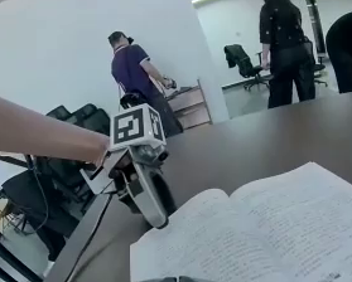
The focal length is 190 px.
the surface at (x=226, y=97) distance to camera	14.6 feet.
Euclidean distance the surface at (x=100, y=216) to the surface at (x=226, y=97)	14.5 feet.
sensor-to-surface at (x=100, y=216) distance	1.3 feet.
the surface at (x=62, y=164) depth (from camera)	6.9 feet.
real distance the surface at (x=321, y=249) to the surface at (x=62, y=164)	8.2 feet.
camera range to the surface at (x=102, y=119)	8.6 feet.
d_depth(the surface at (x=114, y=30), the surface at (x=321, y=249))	7.2 feet.
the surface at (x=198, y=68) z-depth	8.0 feet.
